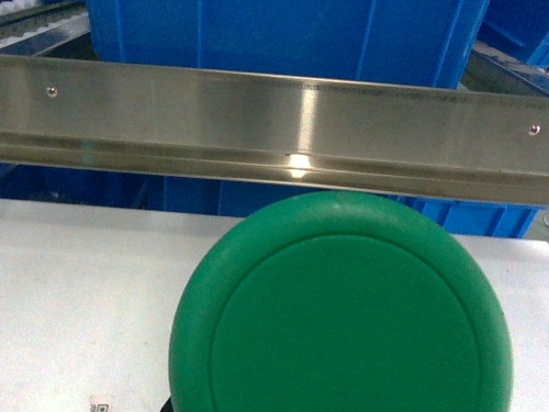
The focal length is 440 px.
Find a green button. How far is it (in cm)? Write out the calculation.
Location: (342, 346)
Edge pixels: (170, 342), (510, 342)
Size in pixels = 510 - 170 = 340 px
Real size ≈ 5.1 cm
Depth = focal length · real size / size in pixels = 440 · 5.1 / 340 = 6.6 cm
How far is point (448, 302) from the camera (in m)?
0.064
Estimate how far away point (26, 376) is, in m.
0.343
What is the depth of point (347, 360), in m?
0.065
